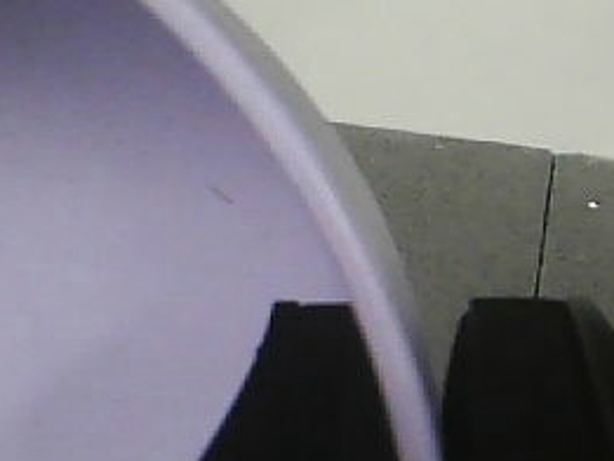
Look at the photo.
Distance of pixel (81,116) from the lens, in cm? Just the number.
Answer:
14.9
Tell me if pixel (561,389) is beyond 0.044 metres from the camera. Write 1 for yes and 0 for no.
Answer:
1
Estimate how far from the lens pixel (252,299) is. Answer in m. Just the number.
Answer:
0.153
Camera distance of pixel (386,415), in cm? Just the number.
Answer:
9.7
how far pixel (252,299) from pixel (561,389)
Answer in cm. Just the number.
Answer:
5.9
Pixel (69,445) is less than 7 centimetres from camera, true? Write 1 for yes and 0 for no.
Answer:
0
